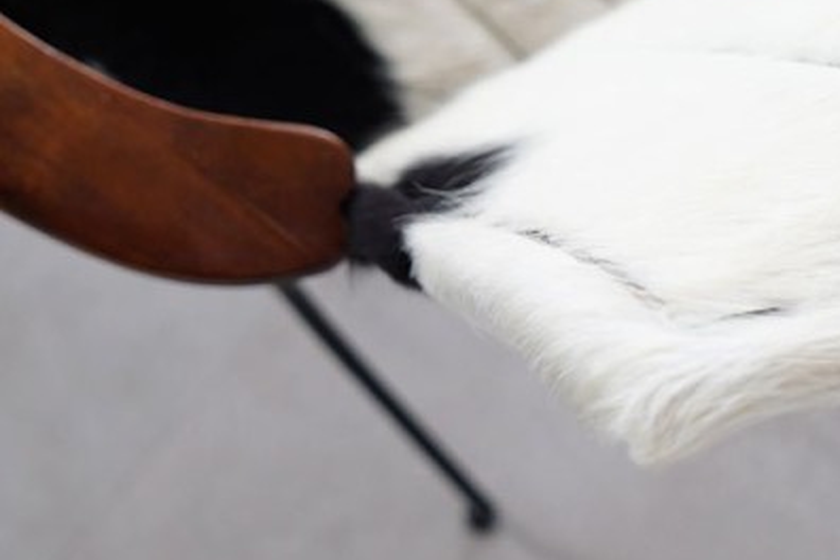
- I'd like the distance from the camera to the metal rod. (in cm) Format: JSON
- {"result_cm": 108.1}
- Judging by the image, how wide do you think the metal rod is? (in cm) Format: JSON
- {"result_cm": 1.1}
